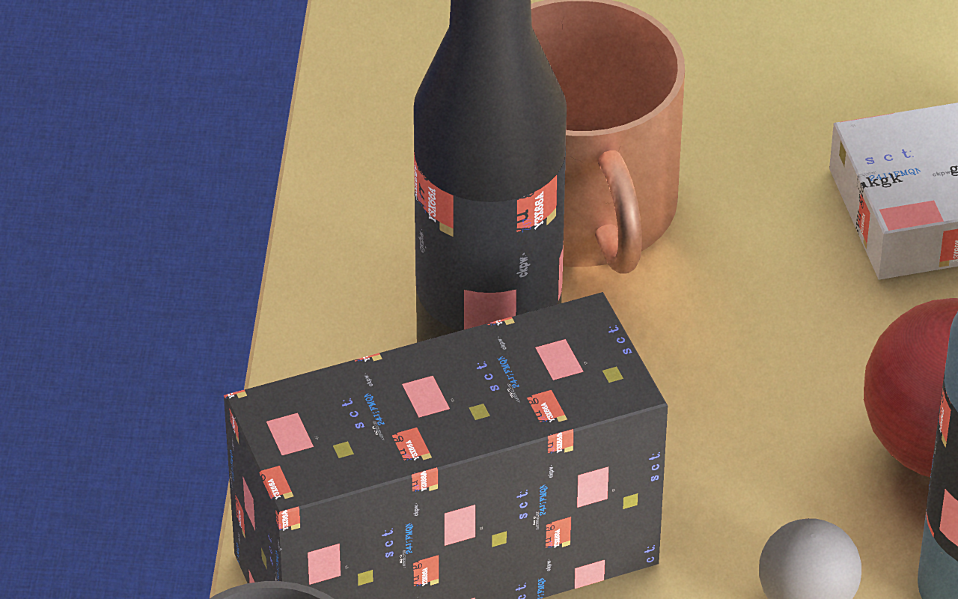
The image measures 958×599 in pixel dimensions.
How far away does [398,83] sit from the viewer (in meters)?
1.666

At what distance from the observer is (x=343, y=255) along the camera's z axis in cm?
158.8

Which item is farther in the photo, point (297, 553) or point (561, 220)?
point (561, 220)

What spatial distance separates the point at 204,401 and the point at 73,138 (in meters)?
0.267

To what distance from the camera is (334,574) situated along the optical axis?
4.581 feet

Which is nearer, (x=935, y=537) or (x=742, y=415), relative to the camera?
(x=935, y=537)

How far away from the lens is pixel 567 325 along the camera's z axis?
142.9cm

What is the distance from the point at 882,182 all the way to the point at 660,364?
0.128 meters

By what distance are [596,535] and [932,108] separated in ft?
0.947

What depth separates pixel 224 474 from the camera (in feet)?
7.643

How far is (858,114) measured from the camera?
5.419ft

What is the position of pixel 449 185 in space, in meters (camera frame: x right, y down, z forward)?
(-0.012, -0.045, 1.446)

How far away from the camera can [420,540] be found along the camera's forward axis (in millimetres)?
1401

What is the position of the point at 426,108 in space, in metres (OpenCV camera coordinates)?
(-0.020, -0.074, 1.437)

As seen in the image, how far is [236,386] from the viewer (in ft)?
7.817

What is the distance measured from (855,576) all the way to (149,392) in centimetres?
101.7

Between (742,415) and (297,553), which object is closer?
(297,553)

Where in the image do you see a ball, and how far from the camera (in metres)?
(810, 562), 1.419 metres
